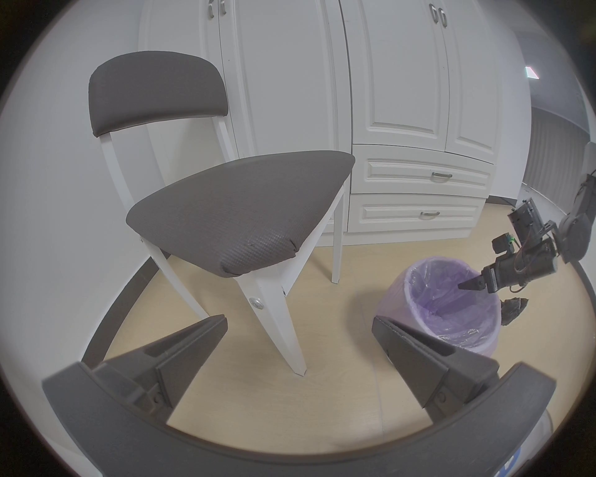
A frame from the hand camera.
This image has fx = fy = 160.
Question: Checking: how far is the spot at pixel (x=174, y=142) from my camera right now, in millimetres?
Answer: ~468 millimetres

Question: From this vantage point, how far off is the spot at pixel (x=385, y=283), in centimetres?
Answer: ~55.2 centimetres

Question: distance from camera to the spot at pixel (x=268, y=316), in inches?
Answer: ~5.8 inches

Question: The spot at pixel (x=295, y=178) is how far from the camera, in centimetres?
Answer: ~17.5 centimetres

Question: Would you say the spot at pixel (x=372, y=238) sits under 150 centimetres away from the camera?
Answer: yes

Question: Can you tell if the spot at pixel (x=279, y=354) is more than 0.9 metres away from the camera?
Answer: no

